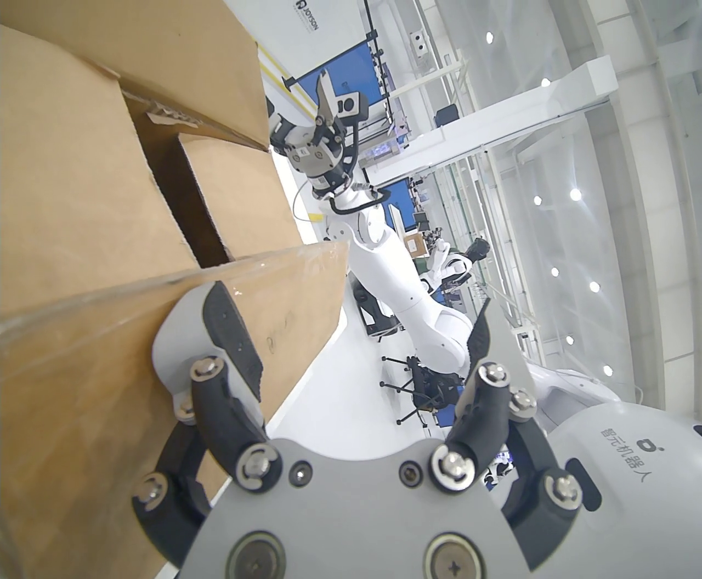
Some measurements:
farther one between the surface at (589,242) and the surface at (499,194): The surface at (499,194)
distance from the surface at (516,150) to the surface at (535,171): 2.1 ft
proximity winner the surface at (562,233) vs the surface at (83,418): The surface at (83,418)
